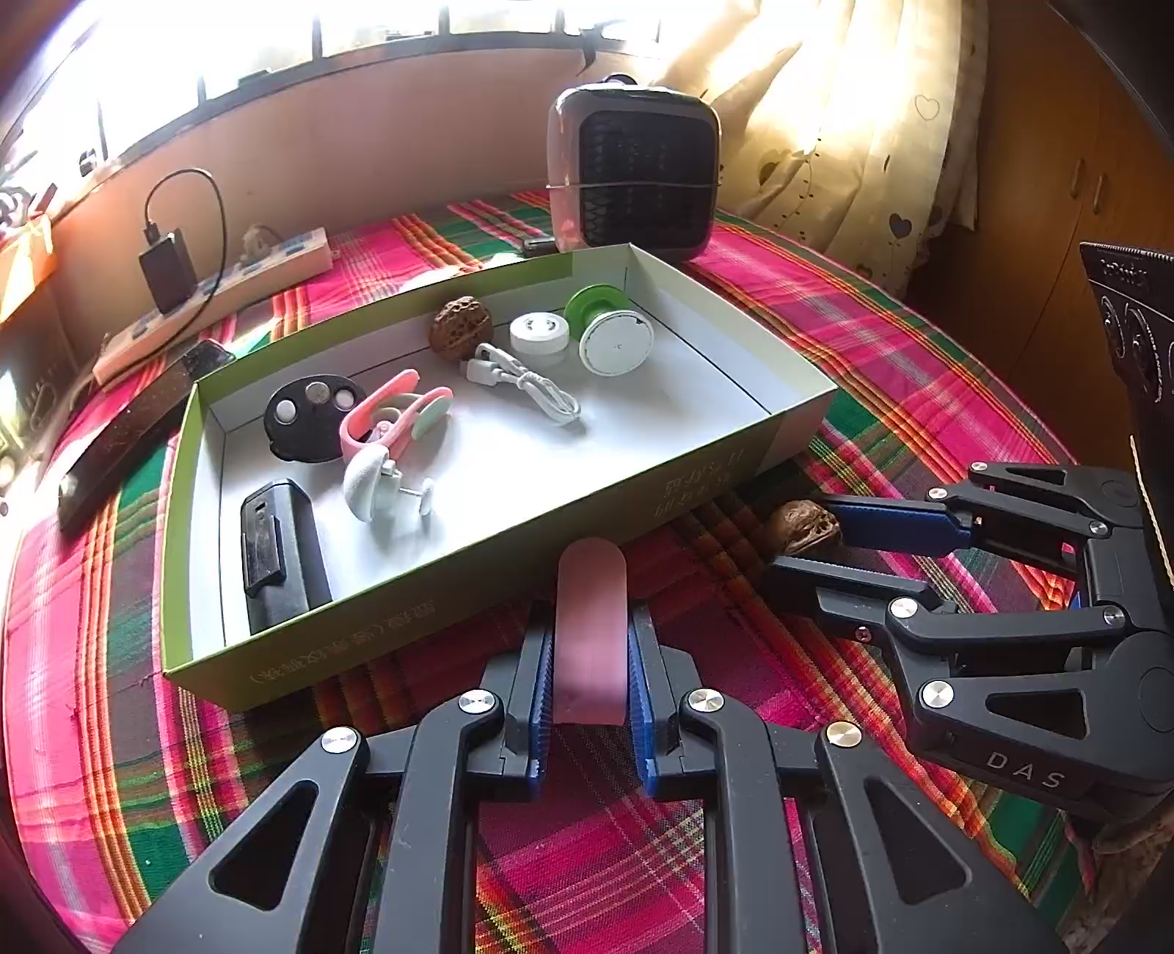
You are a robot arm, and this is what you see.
Using column numbers that increase to the right, is the column of the pink clip the bigger number compared with the green-and-white spool? Answer: no
To make the flat pink bar bump the power strip by a sideways shove, should the shove go leftward or rightward, as the camera sees it? Answer: leftward
To find the white hook in a copy of this photo rotated 180 degrees, should you look on the right or left? Answer: right
If only the left half of the picture were kept, would the white hook be cropped out? Answer: no
